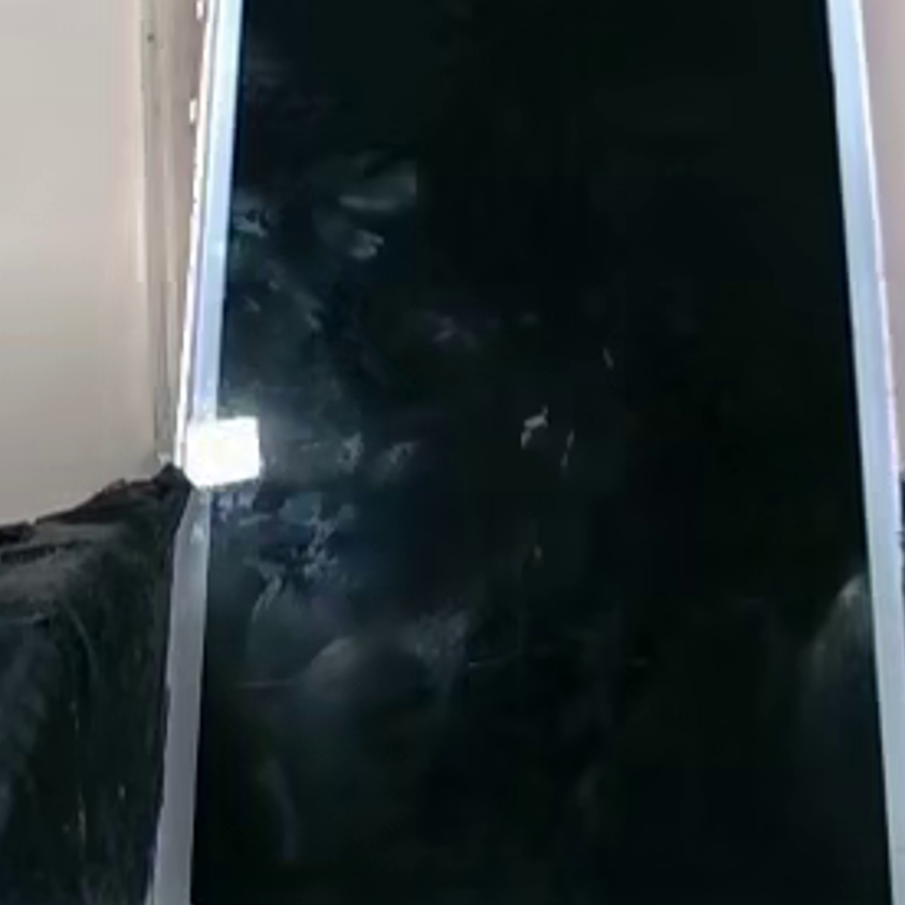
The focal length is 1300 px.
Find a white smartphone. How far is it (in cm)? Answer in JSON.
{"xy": [542, 824], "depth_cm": 9.3}
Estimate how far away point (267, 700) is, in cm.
9.6
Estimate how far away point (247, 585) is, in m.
0.099
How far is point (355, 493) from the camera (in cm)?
10.1
